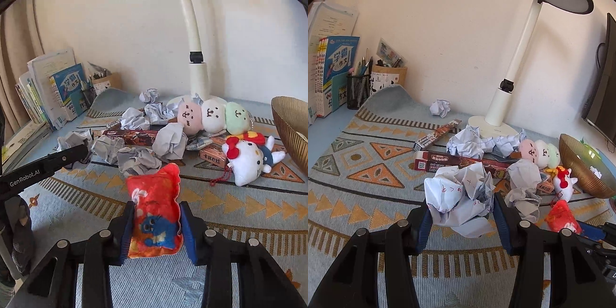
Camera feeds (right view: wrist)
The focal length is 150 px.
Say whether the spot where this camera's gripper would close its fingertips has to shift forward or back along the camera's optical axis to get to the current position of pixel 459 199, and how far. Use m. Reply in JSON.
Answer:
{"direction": "back", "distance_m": 0.035}

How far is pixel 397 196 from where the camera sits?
160 millimetres

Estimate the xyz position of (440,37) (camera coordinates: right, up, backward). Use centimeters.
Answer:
(-6.0, 31.8, -29.7)

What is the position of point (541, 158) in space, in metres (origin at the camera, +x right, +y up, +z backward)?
(0.147, -0.007, -0.241)

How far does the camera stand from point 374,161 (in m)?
0.19

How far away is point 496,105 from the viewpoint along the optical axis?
36.0 cm

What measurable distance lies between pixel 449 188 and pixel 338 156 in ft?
0.68

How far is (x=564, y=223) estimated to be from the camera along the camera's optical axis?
120mm

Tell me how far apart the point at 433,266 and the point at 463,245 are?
4.1 cm

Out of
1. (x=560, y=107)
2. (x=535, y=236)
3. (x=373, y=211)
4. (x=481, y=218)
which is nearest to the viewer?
(x=535, y=236)

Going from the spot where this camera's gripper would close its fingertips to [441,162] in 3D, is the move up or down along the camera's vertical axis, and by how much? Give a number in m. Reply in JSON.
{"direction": "up", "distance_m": 0.026}

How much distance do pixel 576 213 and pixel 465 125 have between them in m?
0.34

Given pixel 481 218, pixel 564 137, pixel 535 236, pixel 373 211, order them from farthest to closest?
pixel 564 137 → pixel 373 211 → pixel 481 218 → pixel 535 236

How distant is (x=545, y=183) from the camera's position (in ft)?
0.76

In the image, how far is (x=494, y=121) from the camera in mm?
383

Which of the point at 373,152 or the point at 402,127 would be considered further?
the point at 402,127

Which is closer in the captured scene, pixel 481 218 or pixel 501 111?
pixel 481 218

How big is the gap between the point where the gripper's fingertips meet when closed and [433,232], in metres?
0.06

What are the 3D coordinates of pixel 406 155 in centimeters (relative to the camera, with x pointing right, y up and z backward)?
(-9.0, -0.2, -22.3)

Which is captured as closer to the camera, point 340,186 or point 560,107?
point 340,186

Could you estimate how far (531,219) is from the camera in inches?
5.65

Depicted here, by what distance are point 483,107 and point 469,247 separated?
0.39 m

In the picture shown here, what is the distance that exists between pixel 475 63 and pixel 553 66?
0.27 m

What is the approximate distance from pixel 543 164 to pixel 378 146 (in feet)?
0.99

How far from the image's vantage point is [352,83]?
267 mm

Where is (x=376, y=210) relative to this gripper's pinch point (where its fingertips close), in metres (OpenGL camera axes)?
(-0.097, -0.024, -0.006)

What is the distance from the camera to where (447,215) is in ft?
0.31
